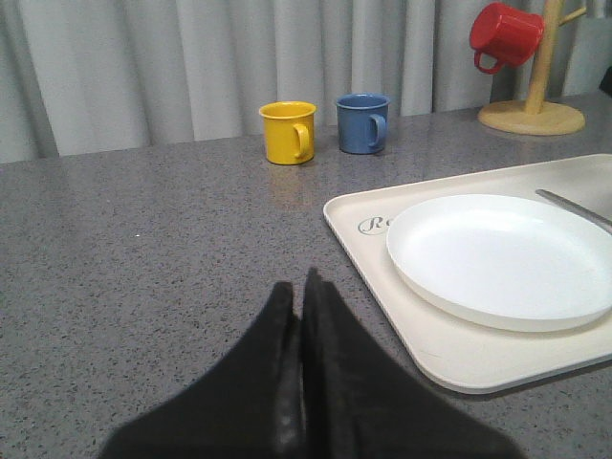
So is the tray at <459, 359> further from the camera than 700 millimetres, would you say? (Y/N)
N
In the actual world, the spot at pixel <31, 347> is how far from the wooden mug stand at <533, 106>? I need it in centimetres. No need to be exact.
72 centimetres
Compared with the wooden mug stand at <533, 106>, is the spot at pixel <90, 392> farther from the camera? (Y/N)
N
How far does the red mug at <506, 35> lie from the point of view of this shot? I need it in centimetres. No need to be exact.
64 centimetres
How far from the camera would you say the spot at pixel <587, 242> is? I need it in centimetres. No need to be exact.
40 centimetres
